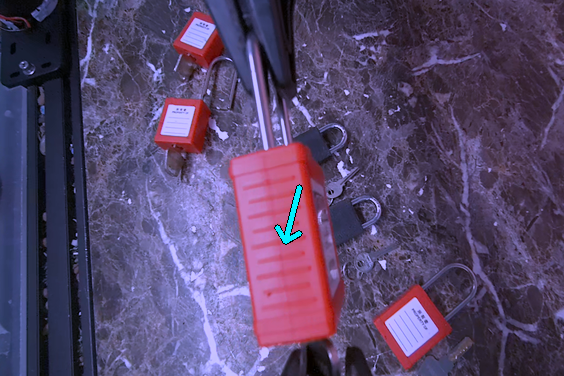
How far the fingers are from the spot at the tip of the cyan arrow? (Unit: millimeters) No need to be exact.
45

